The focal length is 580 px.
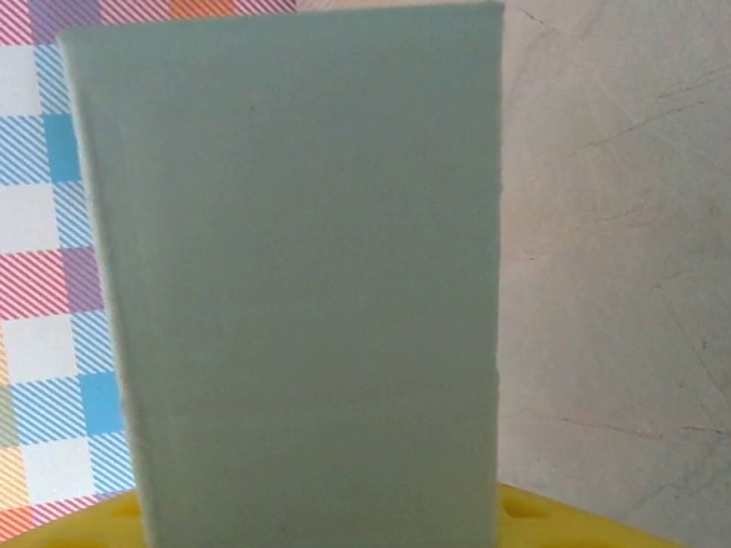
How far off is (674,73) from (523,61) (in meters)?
0.10

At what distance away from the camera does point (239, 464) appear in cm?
6.4

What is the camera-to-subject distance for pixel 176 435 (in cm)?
6.2

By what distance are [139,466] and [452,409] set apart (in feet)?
0.12

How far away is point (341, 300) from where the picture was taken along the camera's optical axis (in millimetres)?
61

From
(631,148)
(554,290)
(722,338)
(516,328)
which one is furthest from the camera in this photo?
(516,328)

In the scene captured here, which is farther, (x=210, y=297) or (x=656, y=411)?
(x=656, y=411)

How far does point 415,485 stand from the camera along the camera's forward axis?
2.62 inches

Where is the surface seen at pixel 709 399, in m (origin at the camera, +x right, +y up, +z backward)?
(0.118, -0.043, -0.207)

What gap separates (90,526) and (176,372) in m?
0.03

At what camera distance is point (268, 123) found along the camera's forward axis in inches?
2.22

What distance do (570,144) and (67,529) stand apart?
250 millimetres

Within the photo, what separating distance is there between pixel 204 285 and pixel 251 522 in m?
0.03

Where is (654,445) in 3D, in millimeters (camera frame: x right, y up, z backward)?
(113, -67, -233)

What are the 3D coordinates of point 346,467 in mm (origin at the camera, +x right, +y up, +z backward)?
(-2, -22, -65)

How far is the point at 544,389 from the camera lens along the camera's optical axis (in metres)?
0.30

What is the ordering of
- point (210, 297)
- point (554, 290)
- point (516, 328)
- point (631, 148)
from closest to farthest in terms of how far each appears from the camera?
point (210, 297), point (631, 148), point (554, 290), point (516, 328)

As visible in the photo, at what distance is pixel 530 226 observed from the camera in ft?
0.99

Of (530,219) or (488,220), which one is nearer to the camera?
(488,220)

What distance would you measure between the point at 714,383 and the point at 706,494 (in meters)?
0.04

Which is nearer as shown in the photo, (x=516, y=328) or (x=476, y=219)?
(x=476, y=219)

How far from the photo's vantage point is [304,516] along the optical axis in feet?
0.22

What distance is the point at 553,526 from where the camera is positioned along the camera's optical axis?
0.07m
